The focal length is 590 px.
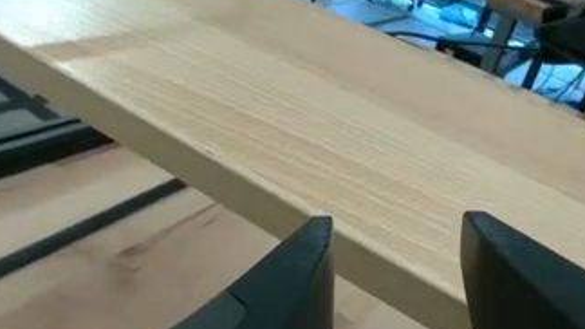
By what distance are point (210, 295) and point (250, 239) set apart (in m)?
0.058

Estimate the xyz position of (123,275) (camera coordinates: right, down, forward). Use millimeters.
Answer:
(-89, 59, 325)

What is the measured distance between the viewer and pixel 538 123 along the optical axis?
0.256 meters

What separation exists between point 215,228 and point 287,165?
223mm

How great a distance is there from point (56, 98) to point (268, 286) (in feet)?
0.464

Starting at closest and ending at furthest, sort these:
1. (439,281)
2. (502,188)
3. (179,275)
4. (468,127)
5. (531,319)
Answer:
(531,319) → (439,281) → (502,188) → (468,127) → (179,275)

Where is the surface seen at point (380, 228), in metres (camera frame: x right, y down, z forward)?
(0.023, 0.016, 0.151)

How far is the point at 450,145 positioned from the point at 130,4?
0.483 ft

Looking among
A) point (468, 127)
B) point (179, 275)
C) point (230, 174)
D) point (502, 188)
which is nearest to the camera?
point (230, 174)

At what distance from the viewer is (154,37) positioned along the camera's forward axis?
22.8cm

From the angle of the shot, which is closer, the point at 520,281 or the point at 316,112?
the point at 520,281

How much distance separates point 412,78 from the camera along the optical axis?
264 mm

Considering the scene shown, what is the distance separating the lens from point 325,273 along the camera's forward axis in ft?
0.286

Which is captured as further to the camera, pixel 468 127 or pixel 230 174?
pixel 468 127

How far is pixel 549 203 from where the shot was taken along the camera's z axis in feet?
0.616

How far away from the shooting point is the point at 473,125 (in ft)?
0.758

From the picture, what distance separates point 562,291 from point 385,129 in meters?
0.138

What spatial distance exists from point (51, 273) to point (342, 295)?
0.160 metres

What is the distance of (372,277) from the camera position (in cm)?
14.7

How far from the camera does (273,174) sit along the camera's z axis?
0.161 m

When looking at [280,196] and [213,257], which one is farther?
[213,257]

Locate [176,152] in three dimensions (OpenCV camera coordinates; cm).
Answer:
(-3.3, -0.4, 17.1)

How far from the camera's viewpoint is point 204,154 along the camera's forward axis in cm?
16.6
